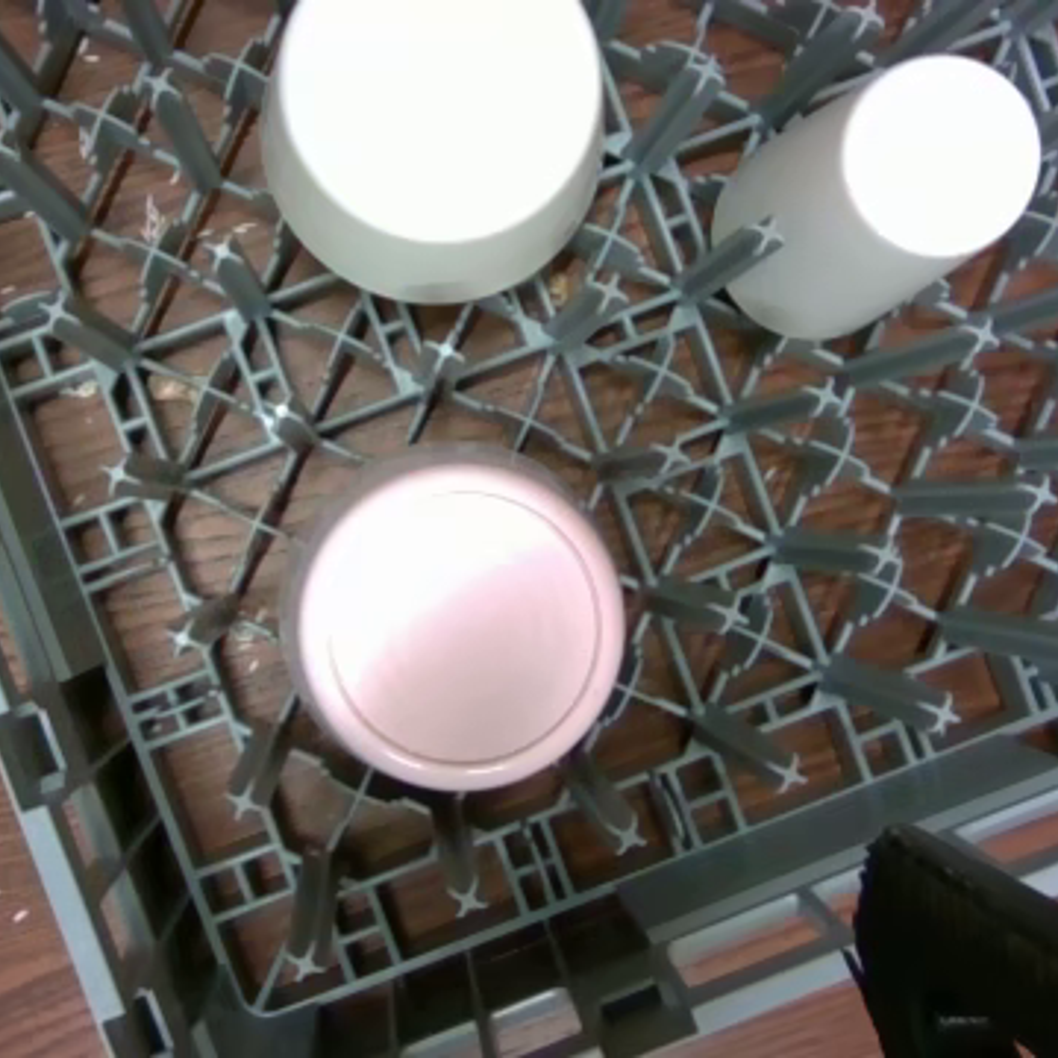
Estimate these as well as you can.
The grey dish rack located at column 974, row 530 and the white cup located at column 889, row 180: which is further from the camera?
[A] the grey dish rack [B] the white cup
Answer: A
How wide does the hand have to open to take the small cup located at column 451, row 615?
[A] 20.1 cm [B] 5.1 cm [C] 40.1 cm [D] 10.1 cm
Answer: D
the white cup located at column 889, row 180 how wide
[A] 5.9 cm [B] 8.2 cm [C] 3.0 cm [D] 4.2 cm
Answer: A
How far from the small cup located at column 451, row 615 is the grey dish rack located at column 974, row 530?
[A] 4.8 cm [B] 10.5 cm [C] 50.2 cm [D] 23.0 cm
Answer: D
